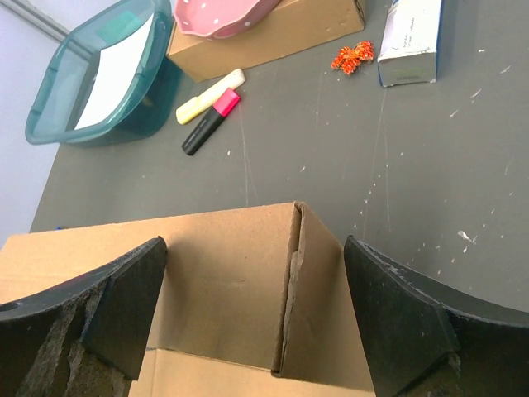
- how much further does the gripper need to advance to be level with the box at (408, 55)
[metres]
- Approx. 0.187m.
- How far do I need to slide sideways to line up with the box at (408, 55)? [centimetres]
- Maybe 12.6cm right.
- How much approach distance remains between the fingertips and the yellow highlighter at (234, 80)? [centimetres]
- Still 31.7cm.
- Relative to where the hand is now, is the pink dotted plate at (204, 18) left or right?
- Left for the pink dotted plate at (204, 18).
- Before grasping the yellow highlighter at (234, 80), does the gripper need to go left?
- yes
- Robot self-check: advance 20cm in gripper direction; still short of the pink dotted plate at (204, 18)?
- yes
